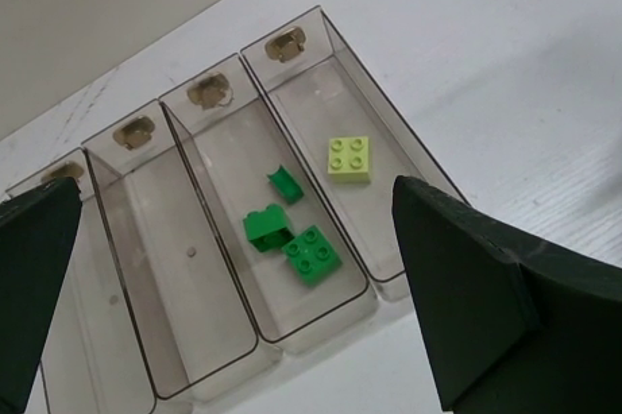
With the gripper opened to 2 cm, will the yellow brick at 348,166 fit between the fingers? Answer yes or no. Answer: No
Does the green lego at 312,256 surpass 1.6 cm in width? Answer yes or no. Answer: Yes
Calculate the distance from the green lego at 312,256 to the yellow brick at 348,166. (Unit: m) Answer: Roughly 0.077 m
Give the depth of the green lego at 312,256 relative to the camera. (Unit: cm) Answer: Roughly 38.6 cm
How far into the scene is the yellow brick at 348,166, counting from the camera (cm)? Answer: Roughly 41.3 cm
